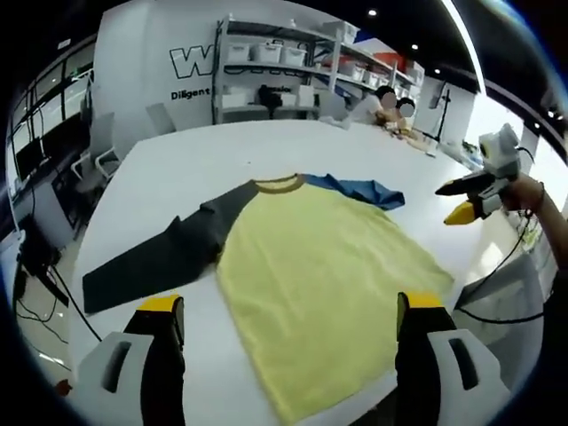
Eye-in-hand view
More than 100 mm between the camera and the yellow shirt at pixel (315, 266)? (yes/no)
Yes.
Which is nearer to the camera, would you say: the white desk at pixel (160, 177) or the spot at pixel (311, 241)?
The spot at pixel (311, 241).
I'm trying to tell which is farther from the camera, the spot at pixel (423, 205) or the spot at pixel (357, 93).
The spot at pixel (357, 93).
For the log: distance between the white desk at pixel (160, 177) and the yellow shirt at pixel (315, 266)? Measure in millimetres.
467 mm.
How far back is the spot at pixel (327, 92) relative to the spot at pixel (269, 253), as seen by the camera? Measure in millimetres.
1777 mm.
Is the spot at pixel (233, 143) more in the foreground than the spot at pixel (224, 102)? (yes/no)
Yes.
